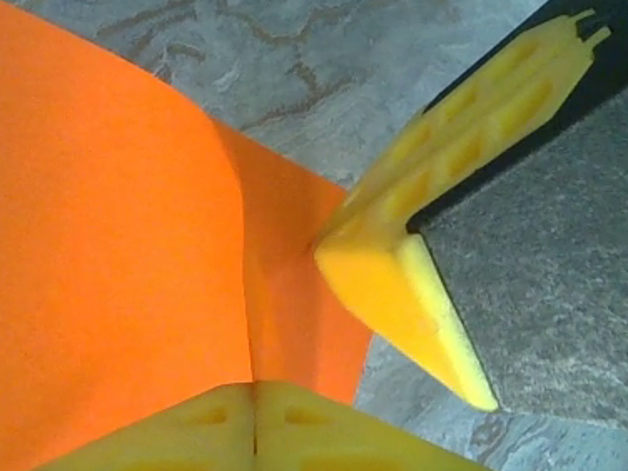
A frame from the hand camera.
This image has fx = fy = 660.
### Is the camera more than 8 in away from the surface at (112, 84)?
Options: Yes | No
No

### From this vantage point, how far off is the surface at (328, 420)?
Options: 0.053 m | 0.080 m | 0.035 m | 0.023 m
0.080 m

